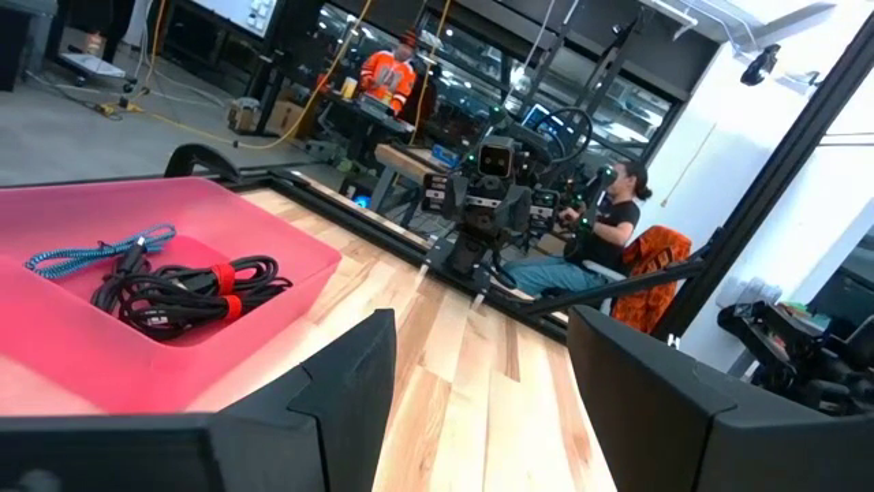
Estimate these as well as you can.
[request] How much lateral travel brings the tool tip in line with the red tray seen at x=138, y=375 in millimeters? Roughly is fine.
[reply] left by 181 millimetres
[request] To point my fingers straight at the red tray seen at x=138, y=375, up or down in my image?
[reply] down
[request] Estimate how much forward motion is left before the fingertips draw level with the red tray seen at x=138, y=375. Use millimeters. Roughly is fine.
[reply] roughly 110 millimetres
